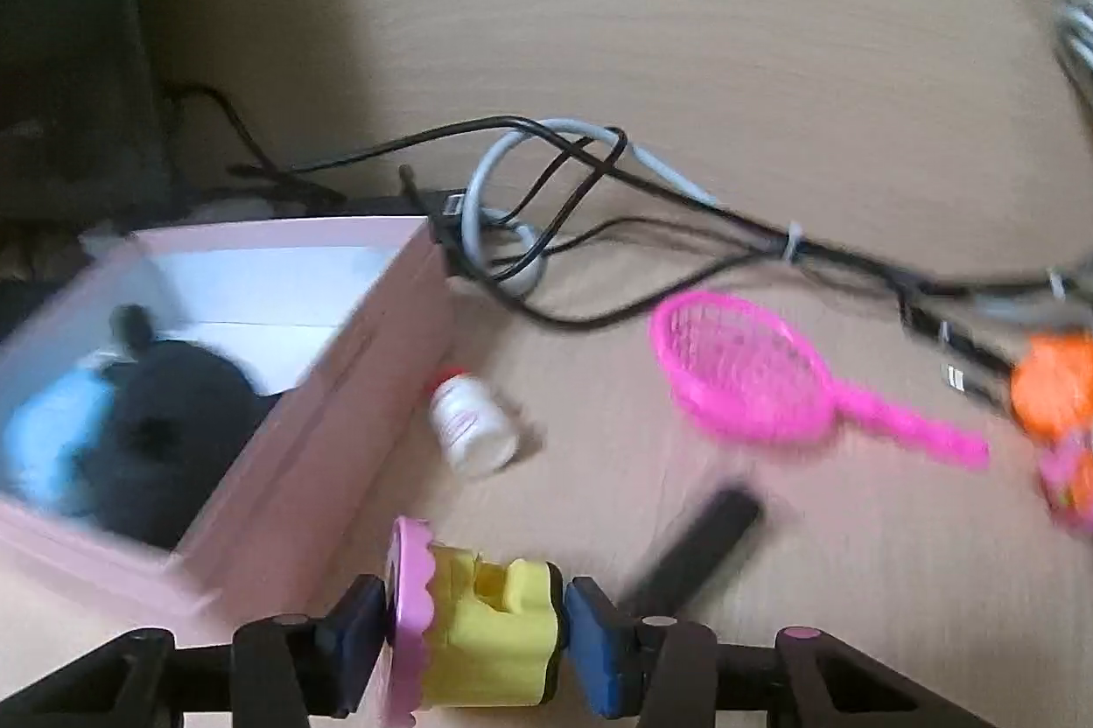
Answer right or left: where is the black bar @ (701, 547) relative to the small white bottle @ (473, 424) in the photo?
right

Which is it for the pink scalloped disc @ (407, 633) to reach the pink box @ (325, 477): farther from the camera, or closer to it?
farther

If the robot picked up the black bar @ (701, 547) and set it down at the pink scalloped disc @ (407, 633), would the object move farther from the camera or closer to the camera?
closer

